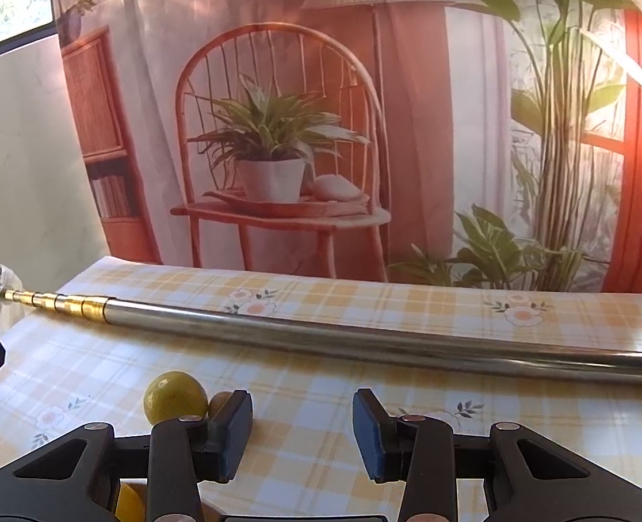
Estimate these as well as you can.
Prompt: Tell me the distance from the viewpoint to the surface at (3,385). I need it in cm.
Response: 34.7

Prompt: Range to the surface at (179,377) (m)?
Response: 0.285

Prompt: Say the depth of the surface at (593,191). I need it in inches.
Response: 22.5

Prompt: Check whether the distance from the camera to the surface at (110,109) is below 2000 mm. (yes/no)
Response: Yes.

